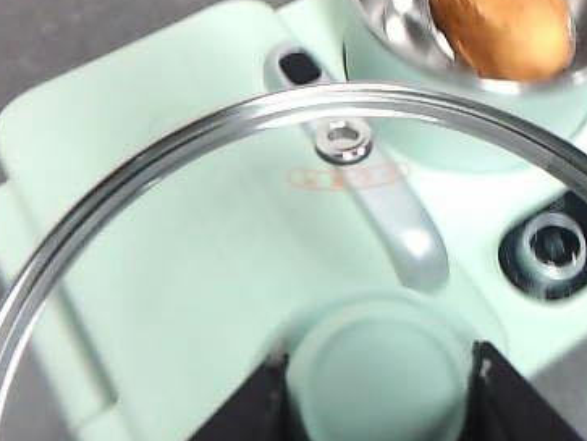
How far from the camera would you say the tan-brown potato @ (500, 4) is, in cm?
35.1 centimeters
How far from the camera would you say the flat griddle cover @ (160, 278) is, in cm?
35.2 centimeters
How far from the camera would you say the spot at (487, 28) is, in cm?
35.5 centimeters
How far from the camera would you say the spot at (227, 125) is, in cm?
17.0 centimeters
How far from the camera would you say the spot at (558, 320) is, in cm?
36.4 centimeters
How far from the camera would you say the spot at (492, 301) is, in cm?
37.2 centimeters
